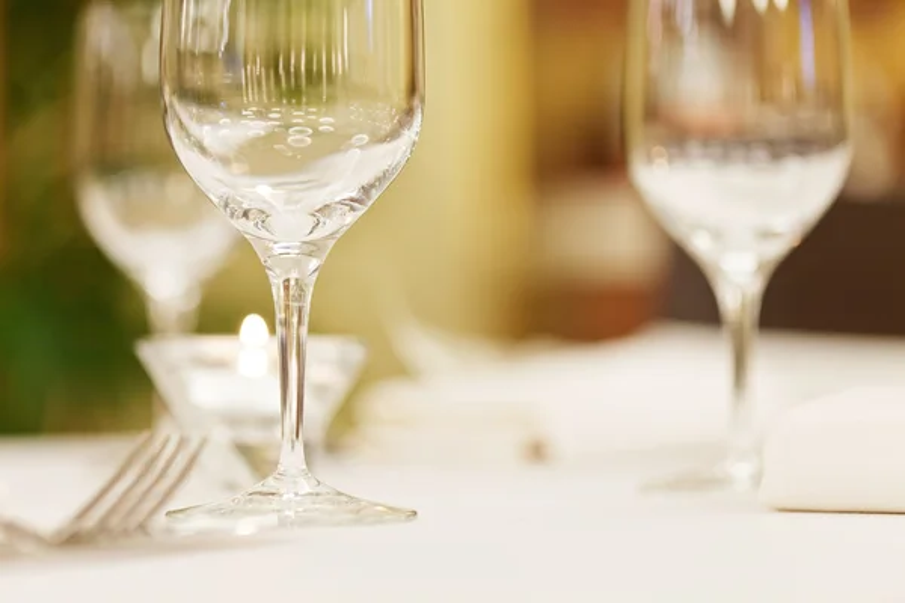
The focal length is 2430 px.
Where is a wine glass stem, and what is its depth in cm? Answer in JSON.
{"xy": [291, 368], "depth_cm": 67.4}
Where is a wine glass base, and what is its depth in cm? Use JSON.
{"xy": [284, 510], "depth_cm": 66.4}
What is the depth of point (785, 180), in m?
0.805
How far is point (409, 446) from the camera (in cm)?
88.9
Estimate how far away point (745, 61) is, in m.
0.812
